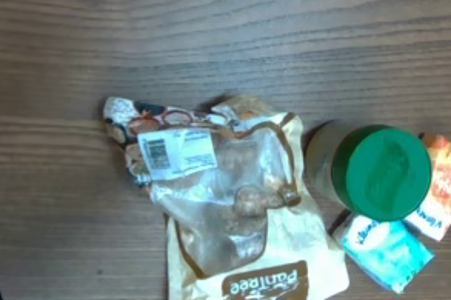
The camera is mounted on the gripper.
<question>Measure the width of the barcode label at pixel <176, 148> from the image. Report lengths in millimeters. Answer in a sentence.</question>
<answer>Edge to edge, the barcode label at pixel <176, 148> spans 47 millimeters.</answer>
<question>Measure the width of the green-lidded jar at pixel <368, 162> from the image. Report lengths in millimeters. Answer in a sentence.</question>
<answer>Edge to edge, the green-lidded jar at pixel <368, 162> spans 61 millimeters.</answer>
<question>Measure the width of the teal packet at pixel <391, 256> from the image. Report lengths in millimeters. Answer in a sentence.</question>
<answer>Edge to edge, the teal packet at pixel <391, 256> spans 49 millimeters.</answer>
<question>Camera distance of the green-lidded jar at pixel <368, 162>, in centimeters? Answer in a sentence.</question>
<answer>Seen from the camera, the green-lidded jar at pixel <368, 162> lies at a depth of 33.7 centimeters.</answer>
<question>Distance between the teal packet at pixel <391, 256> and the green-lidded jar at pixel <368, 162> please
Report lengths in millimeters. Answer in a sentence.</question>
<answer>The estimated distance from the green-lidded jar at pixel <368, 162> to the teal packet at pixel <391, 256> is 114 millimeters.</answer>
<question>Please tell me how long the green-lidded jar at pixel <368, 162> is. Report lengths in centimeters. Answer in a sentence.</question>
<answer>Along its longest axis, the green-lidded jar at pixel <368, 162> measures 9.7 centimeters.</answer>
